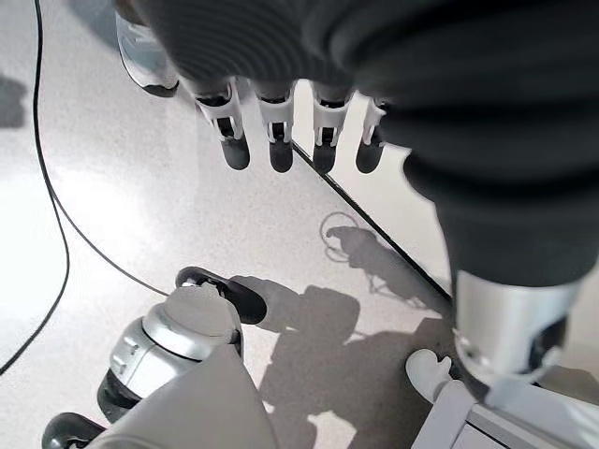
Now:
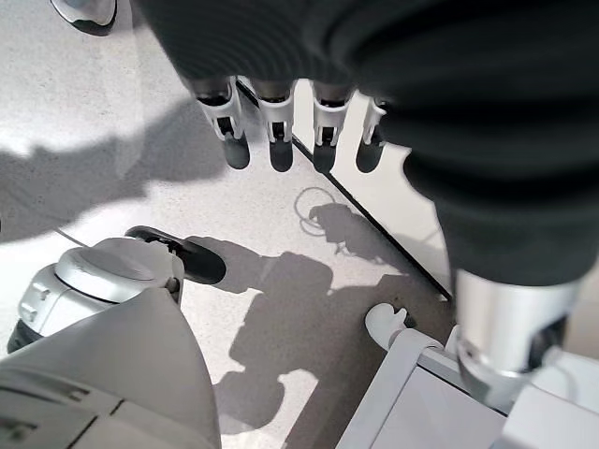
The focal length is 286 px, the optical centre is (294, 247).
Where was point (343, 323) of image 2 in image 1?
[382, 368]
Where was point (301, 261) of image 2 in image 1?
[340, 302]
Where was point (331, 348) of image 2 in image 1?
[370, 395]
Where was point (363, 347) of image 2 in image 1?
[403, 396]
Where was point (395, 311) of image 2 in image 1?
[438, 360]
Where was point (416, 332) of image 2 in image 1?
[463, 384]
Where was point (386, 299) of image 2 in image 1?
[427, 344]
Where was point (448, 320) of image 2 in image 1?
hidden
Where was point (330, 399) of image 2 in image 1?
out of view
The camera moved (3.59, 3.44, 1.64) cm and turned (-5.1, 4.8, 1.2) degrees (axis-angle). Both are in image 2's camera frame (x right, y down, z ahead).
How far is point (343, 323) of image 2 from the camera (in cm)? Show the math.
Same point in image 1: (382, 368)
Lens distortion: small
Without the rotation = (382, 368) rotated by (5.1, -4.8, -1.2) degrees = (356, 335)
Parallax in x = 356 - 343 = 13 px
Pixels from centre = 356 - 294 = 62 px
Depth = (focal length · move right - pixels from centre · move ahead) / parallax = (286 · 3.59 - 62 · 1.64) / 13 = (1026.74 - 101.68) / 13 = 925.06 / 13 = 71.2 cm
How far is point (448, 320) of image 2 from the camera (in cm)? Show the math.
Same point in image 1: hidden, so can't triangulate
Estimated depth ≈ 80.3 cm
